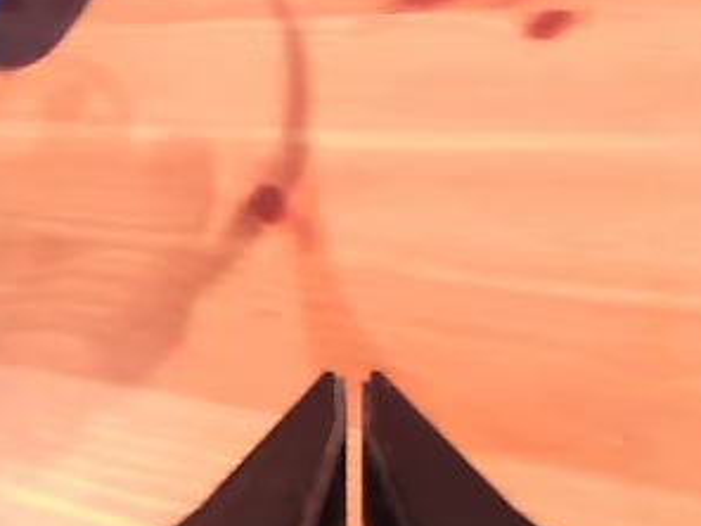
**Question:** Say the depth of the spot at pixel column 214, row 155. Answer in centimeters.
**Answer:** Depth: 34.7cm.

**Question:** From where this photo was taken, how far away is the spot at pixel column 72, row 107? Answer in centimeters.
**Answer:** Roughly 39.1cm from the viewpoint.

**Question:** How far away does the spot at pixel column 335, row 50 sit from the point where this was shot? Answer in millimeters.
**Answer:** 347mm from the camera.

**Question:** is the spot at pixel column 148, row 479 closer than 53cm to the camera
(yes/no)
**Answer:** yes

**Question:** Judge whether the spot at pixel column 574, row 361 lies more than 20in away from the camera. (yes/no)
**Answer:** no

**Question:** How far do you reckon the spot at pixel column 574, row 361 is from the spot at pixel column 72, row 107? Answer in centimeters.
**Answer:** 21.9cm or so.

